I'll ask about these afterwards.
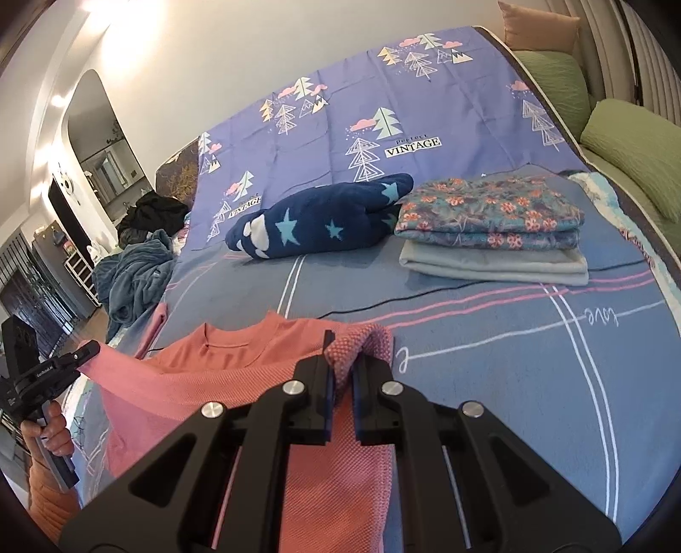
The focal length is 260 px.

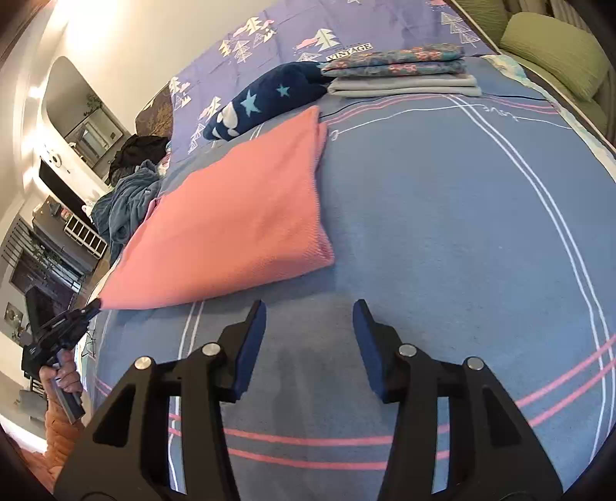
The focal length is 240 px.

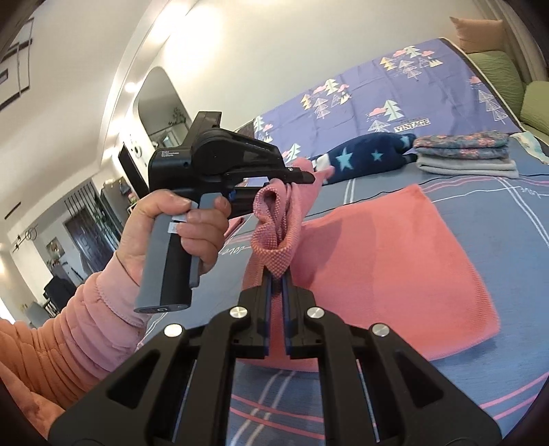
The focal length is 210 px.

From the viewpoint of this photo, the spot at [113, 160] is 362cm away.
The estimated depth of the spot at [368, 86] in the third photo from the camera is 90cm.
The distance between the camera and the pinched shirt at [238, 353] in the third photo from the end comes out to 28cm.
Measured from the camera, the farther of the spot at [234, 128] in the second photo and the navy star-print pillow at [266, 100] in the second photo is the spot at [234, 128] in the second photo.
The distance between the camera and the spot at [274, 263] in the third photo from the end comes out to 45cm.
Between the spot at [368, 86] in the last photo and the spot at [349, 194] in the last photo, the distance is 89cm.
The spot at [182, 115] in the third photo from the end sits 114cm from the camera.
